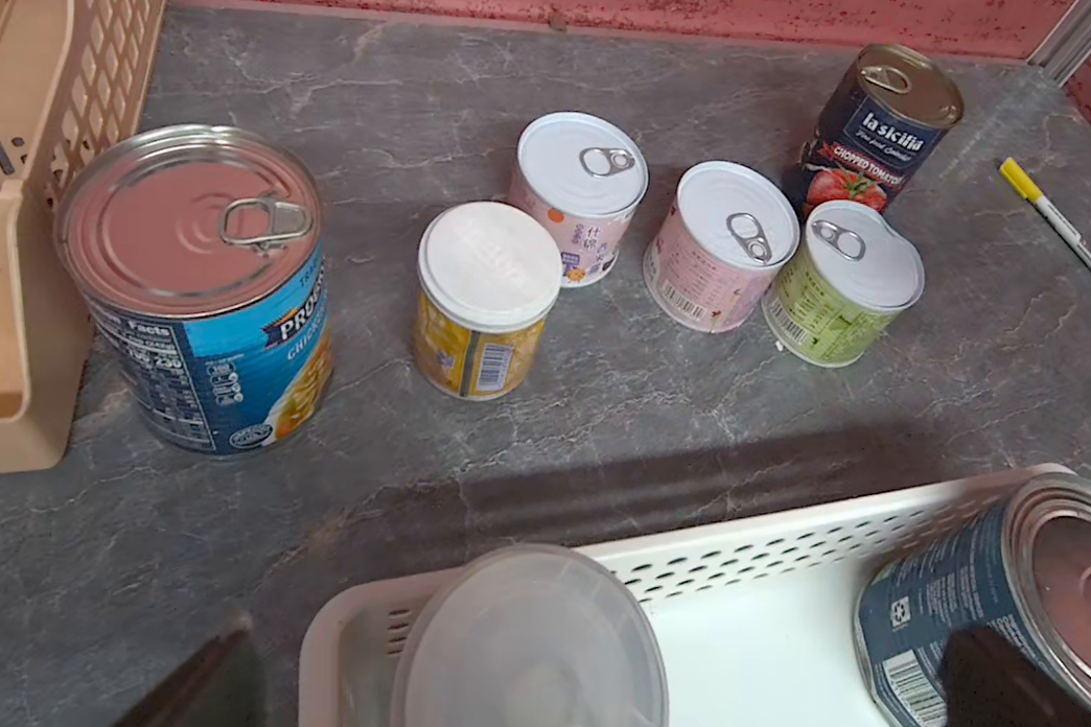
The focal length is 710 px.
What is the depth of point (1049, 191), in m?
0.61
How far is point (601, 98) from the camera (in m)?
0.53
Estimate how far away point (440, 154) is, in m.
0.46
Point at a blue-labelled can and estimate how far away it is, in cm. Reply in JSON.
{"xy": [193, 210], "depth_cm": 26.1}
